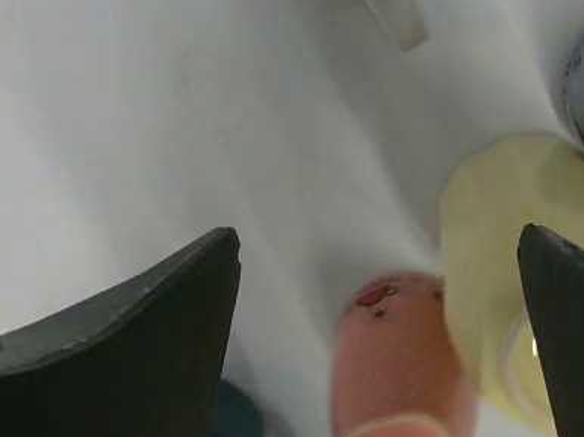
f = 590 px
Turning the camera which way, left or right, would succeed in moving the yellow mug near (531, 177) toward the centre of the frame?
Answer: right
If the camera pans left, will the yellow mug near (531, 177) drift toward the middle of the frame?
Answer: no
